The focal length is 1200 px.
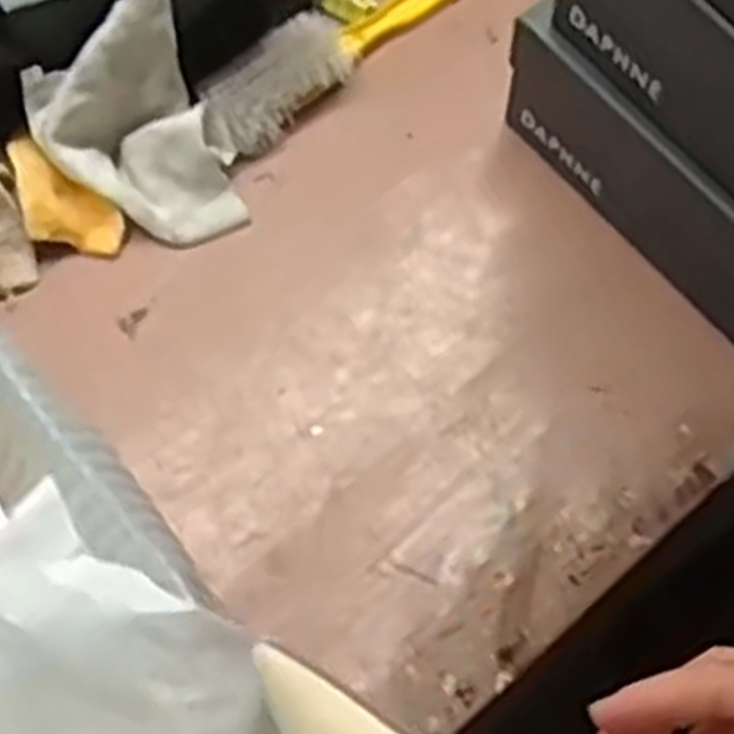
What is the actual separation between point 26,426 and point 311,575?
168 millimetres

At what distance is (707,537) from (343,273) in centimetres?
49.3

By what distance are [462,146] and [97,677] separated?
1.379 ft

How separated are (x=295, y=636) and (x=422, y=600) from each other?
0.228 feet

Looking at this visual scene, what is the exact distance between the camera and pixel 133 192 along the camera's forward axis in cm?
72.7

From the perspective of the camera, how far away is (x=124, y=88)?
71.1 cm

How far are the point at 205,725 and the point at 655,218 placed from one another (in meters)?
0.391

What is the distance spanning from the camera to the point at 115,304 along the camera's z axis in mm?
715

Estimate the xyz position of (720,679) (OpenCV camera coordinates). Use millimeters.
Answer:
(109, 96, 363)

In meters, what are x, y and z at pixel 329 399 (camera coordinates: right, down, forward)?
(-0.022, 0.019, 0.687)

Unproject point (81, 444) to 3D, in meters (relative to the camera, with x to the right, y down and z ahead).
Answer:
(-0.138, 0.037, 0.582)

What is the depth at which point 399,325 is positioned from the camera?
0.711 meters

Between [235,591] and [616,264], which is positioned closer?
[235,591]

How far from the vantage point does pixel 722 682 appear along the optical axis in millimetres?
362

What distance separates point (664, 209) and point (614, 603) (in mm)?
496

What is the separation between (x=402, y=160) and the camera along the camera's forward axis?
0.761m

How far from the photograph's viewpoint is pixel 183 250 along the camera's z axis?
0.733 metres

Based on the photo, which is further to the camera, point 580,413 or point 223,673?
point 580,413

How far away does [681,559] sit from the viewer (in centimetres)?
105.6

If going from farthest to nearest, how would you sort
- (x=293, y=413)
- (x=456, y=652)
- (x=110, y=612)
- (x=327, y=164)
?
(x=327, y=164) > (x=293, y=413) > (x=456, y=652) > (x=110, y=612)

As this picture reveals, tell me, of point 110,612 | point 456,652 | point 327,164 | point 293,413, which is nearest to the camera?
point 110,612

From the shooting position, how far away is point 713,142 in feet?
2.041

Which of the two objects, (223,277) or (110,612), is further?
(223,277)
